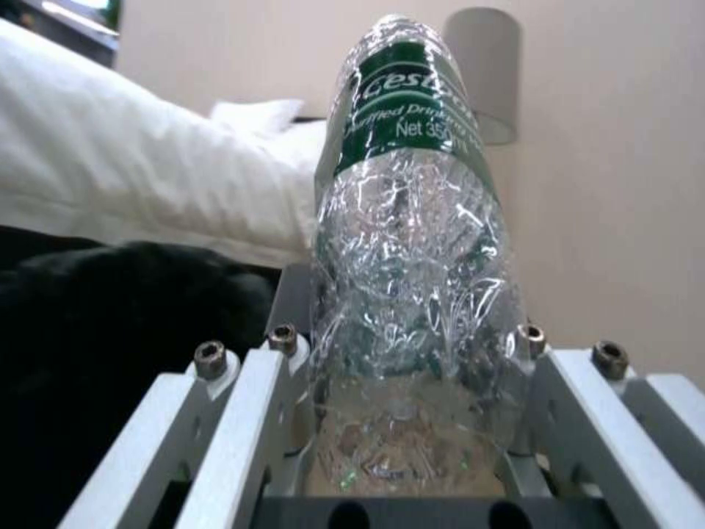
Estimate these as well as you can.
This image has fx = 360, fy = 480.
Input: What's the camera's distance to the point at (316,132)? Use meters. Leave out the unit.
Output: 1.519
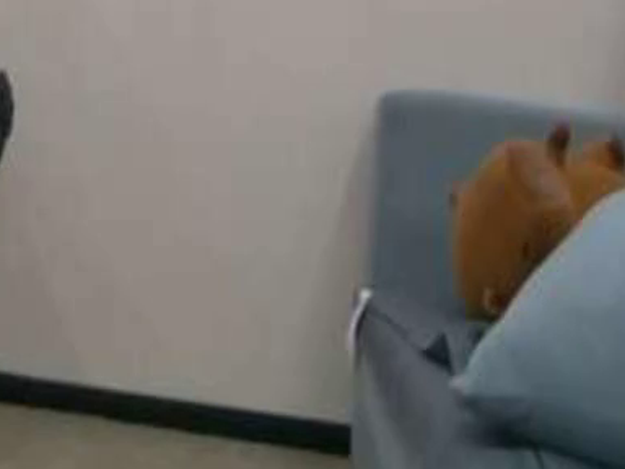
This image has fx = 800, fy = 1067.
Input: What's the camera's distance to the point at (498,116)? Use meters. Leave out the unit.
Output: 1.563
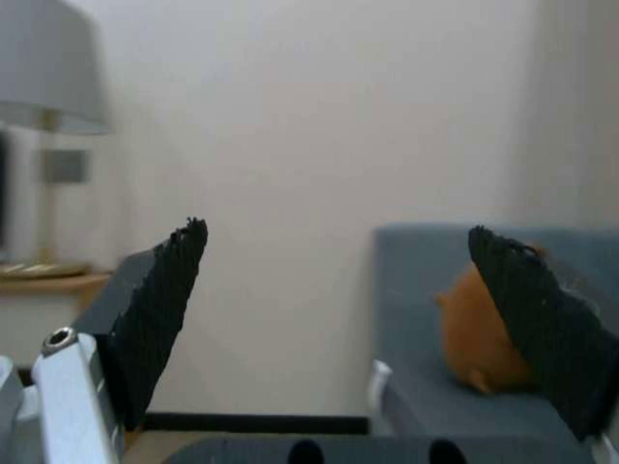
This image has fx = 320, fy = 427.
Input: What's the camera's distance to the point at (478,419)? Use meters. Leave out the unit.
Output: 0.536
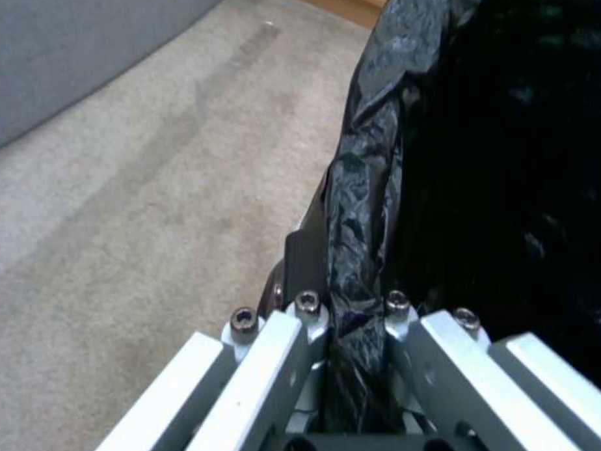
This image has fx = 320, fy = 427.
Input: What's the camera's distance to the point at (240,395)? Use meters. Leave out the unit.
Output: 0.068
